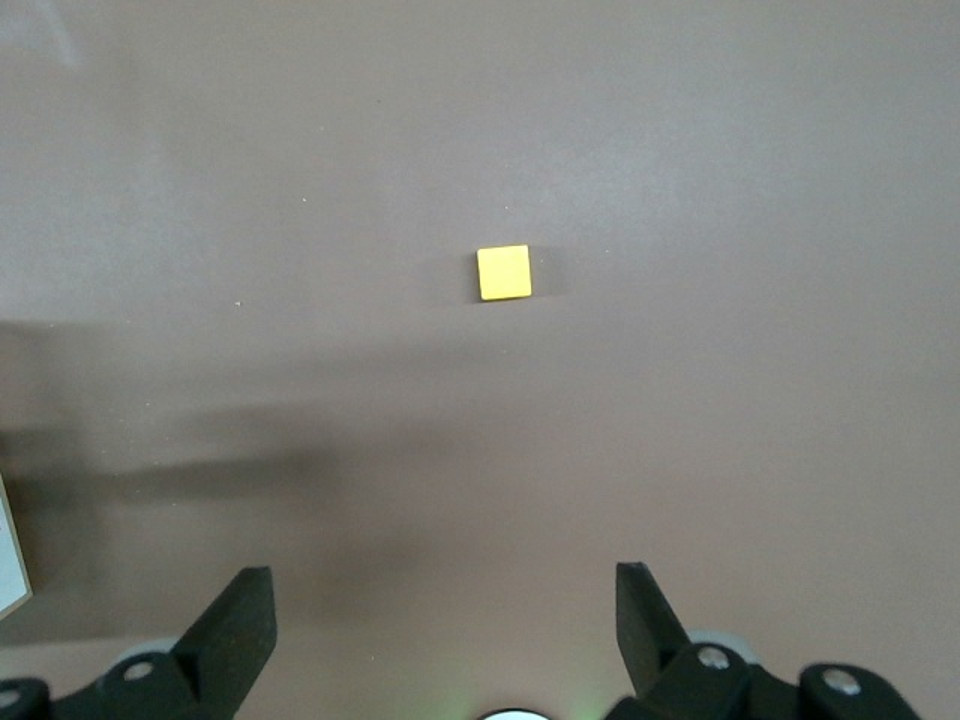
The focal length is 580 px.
Input: Give your best guess for how wide the yellow block located at (504, 266) is.
Output: 51 millimeters
